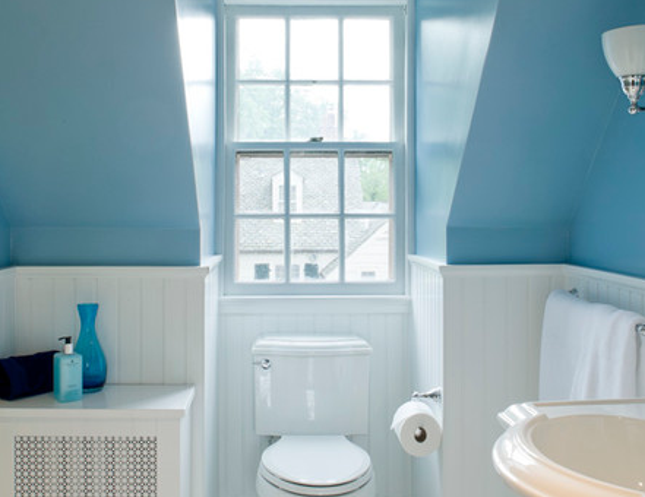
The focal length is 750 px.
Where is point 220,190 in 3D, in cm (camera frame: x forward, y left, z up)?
(300, 42, 24)

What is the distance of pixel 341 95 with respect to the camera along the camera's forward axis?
3.08 m

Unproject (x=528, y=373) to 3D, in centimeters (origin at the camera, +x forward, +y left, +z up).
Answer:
(249, -66, -39)

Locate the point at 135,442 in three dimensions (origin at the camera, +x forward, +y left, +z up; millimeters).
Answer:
(2152, 533, -542)

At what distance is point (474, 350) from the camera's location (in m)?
2.47

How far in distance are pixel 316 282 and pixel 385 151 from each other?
61 centimetres

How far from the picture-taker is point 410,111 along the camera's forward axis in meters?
3.04

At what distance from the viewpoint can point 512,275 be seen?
8.11 feet

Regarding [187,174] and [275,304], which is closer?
[187,174]

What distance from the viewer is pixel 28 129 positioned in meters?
2.20

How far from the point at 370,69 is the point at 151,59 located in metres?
1.25

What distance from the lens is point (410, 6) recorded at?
9.84 ft

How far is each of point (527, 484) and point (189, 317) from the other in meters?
1.48

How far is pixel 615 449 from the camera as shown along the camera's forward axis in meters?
1.55

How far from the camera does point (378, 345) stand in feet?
9.92

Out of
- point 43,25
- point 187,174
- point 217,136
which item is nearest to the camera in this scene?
point 43,25

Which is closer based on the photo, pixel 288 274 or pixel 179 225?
pixel 179 225

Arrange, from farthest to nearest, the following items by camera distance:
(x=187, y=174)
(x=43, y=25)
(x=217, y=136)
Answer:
(x=217, y=136) → (x=187, y=174) → (x=43, y=25)

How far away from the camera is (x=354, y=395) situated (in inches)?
108

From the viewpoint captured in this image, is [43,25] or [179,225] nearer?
[43,25]

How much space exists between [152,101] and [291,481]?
1.20 meters

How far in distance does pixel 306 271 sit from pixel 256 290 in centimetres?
22

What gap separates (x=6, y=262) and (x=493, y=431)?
167cm
